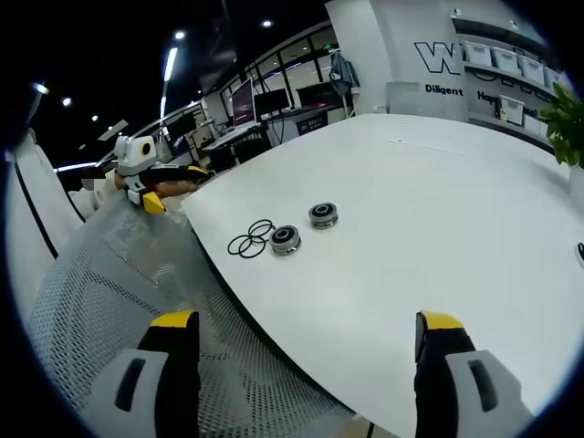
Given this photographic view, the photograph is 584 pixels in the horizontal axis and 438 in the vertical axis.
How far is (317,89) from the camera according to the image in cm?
288.8

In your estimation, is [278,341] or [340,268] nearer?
[278,341]

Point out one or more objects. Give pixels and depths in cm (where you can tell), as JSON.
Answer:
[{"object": "mesh chair seat", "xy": [138, 275]}, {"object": "wheels", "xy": [285, 239], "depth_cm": 25.0}]

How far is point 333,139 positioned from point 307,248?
55.2cm

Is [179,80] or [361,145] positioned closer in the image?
[361,145]

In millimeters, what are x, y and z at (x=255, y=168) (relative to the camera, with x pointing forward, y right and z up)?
(610, -149, 185)

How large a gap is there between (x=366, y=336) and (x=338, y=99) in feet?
9.462

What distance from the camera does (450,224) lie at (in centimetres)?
20.9

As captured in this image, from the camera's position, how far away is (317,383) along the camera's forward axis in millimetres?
120

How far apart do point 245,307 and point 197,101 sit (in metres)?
6.293

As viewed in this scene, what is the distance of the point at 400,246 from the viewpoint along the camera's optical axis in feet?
0.691

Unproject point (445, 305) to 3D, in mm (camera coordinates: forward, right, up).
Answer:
(135, 139, -78)

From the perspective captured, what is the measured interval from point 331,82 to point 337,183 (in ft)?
8.229

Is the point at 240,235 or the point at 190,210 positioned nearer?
the point at 240,235

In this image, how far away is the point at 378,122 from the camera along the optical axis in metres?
0.779

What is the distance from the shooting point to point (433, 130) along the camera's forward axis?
559 millimetres

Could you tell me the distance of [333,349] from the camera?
0.142 meters

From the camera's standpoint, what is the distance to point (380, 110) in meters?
1.960
